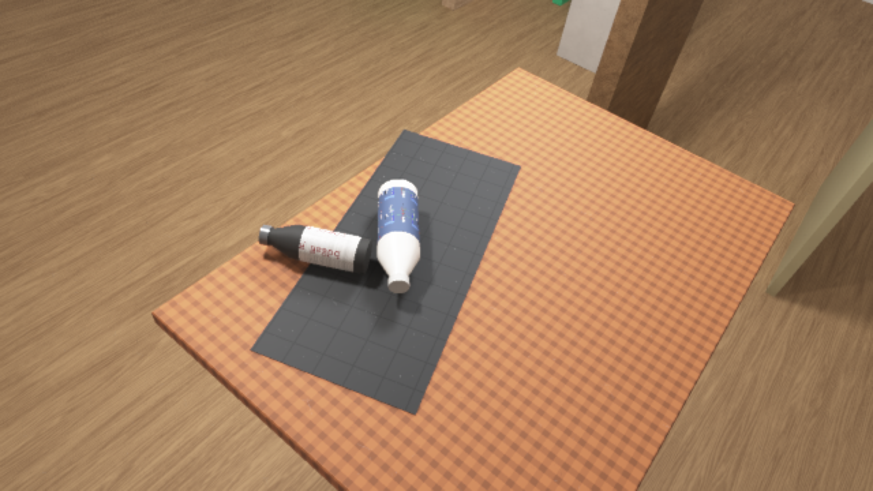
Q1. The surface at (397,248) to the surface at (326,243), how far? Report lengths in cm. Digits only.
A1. 10.2

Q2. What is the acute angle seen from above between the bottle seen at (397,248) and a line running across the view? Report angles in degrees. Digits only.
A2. 87

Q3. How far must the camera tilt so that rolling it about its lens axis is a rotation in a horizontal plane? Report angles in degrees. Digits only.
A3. 43

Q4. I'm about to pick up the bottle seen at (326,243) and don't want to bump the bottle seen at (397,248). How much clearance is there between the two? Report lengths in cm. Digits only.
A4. 0.8

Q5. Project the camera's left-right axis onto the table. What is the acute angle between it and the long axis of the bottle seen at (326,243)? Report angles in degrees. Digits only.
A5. 11

